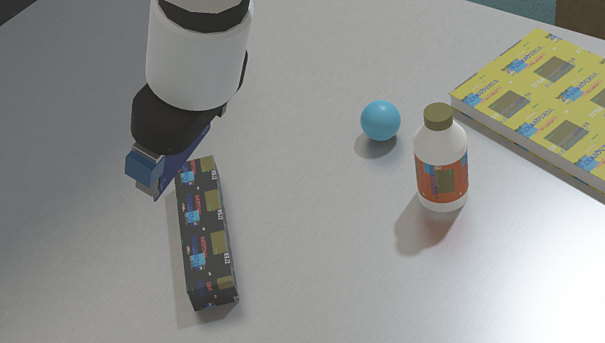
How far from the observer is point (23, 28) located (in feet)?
4.54

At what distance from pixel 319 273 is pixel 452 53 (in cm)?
38.9

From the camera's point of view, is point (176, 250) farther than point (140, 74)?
No

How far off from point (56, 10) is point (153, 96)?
0.82 metres

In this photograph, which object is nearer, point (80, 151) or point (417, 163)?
point (417, 163)

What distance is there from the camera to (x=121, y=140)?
116.0cm

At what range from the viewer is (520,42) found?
1.14 metres

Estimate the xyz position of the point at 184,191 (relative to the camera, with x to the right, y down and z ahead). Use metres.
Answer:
(-0.136, 0.023, 1.023)

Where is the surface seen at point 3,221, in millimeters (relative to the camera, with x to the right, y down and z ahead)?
(-365, 61, 1089)

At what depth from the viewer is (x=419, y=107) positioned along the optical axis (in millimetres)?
1114

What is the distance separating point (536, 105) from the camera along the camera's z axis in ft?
3.45

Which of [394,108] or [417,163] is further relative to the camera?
[394,108]

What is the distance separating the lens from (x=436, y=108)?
92.4cm

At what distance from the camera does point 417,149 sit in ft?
3.08

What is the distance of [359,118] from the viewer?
1117 mm

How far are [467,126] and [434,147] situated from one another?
165mm

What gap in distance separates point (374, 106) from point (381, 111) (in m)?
0.01
